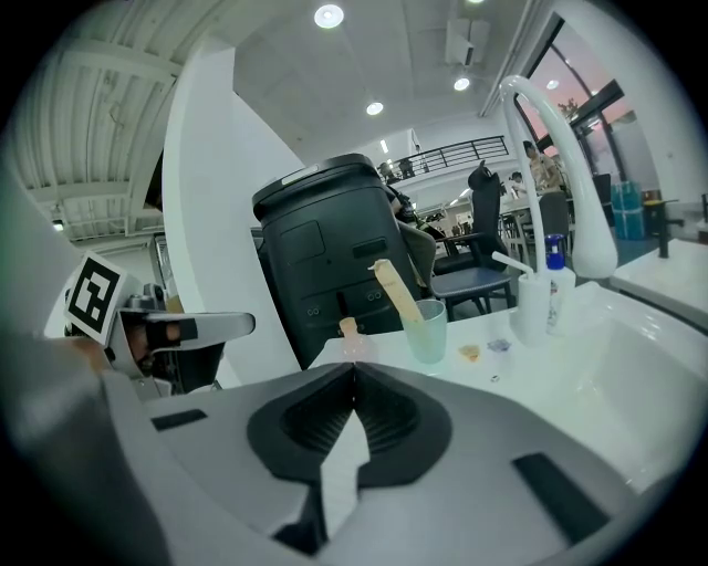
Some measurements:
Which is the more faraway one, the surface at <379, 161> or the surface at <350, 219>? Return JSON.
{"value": "surface at <379, 161>"}
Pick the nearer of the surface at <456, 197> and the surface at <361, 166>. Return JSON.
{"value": "surface at <361, 166>"}
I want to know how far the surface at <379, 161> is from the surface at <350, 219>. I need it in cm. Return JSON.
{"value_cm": 583.0}
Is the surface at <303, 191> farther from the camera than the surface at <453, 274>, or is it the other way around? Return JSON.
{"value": "surface at <453, 274>"}
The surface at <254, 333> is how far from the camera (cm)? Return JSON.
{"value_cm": 46.1}
